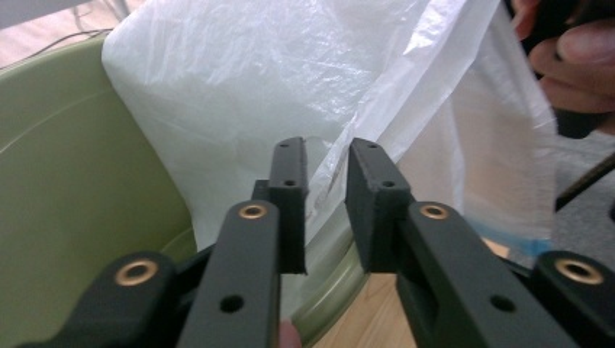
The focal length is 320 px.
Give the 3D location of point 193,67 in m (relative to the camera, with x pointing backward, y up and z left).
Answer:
(-0.180, 0.061, 0.065)

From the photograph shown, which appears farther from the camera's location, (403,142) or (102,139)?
(102,139)

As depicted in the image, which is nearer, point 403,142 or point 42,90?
point 403,142

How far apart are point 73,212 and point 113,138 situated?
57 mm

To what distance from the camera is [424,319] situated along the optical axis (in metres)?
0.06

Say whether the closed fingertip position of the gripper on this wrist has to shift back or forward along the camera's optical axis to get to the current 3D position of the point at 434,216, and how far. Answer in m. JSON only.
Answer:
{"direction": "back", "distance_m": 0.037}

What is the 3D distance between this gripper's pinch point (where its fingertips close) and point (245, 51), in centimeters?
9.7

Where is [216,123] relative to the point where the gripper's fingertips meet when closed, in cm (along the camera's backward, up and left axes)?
(-7.7, 2.5, 5.8)

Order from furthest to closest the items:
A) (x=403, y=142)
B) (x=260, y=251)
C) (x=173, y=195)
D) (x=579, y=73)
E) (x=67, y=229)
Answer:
1. (x=173, y=195)
2. (x=67, y=229)
3. (x=579, y=73)
4. (x=403, y=142)
5. (x=260, y=251)

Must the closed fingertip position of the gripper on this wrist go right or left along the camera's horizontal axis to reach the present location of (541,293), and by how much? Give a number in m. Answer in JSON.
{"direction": "right", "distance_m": 0.038}

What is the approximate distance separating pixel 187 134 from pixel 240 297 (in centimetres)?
16.6

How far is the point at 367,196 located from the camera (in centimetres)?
8.4

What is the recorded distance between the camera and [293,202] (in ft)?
0.26

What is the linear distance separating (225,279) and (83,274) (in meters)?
0.24

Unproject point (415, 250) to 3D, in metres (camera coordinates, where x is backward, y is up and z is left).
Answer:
(-0.067, -0.016, -0.023)

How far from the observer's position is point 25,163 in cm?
18.1

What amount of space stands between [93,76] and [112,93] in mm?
16

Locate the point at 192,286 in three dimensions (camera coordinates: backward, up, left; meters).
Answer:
(-0.068, -0.024, 0.025)

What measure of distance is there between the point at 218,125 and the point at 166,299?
141mm

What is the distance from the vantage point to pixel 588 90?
0.16m

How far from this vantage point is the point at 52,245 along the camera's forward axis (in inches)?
8.05

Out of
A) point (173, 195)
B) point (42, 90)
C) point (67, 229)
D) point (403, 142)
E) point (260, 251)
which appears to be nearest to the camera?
point (260, 251)

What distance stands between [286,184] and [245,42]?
0.12 metres

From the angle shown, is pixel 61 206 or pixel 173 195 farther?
pixel 173 195

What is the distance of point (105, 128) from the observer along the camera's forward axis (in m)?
0.22

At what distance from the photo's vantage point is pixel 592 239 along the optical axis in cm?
102.8

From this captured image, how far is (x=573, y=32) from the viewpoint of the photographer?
11.7 centimetres
